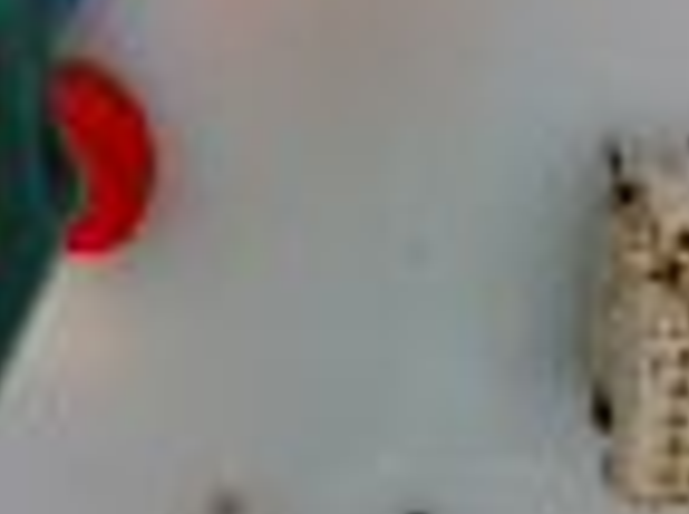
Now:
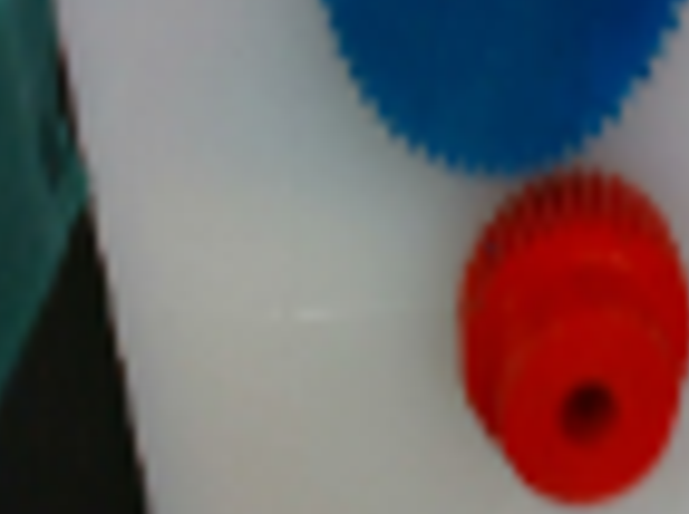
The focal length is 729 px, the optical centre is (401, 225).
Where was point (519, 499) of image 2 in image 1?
out of view
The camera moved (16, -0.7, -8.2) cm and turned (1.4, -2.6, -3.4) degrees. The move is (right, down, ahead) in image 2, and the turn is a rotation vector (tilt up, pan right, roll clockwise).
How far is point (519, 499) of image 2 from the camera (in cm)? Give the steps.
In image 1: out of view, so can't triangulate
Depth by eye ≈ 32.0 cm
